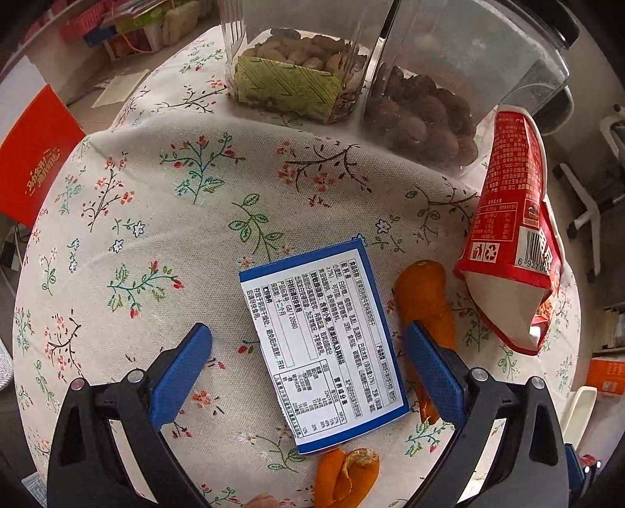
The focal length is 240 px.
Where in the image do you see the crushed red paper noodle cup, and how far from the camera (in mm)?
[511, 249], 68 mm

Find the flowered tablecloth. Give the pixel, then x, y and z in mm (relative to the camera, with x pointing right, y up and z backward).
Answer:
(164,203), at (-82, 31, -118)

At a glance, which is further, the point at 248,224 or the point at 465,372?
the point at 248,224

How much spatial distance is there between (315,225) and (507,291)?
0.10 meters

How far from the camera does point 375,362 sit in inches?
3.67

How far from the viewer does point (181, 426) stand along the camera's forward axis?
9.1 centimetres

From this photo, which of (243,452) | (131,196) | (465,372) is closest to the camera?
(465,372)

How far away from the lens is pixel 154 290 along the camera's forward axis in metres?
0.11

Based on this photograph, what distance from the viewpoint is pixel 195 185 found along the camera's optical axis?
123 millimetres

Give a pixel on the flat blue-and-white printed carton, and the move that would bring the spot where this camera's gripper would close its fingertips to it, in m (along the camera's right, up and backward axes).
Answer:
(322,344), offset (0.006, 0.000, 0.038)

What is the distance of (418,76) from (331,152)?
0.221 ft

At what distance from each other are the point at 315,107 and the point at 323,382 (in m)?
0.15

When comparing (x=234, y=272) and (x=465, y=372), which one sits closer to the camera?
(x=465, y=372)

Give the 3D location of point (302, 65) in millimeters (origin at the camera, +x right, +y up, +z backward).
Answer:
(-3, 116, -110)

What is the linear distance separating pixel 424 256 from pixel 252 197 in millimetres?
102

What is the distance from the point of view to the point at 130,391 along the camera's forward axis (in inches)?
2.15

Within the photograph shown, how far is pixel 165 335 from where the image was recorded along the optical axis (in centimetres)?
10.2

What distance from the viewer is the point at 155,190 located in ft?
0.39

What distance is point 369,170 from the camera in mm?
123

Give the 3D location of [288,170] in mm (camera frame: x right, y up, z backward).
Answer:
(-10, 48, -125)
